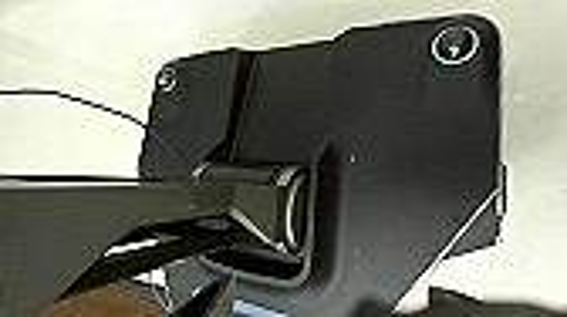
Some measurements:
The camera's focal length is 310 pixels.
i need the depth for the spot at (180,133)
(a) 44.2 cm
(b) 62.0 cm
(b) 62.0 cm
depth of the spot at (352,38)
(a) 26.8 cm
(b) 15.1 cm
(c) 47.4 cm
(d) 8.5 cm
(c) 47.4 cm
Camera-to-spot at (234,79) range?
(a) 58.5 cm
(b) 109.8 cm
(a) 58.5 cm
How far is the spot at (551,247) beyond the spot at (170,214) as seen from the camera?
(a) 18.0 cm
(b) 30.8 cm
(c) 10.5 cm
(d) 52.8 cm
(b) 30.8 cm
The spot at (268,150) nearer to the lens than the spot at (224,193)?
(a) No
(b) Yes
(a) No
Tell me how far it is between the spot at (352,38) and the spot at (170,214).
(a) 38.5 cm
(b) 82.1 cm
(a) 38.5 cm
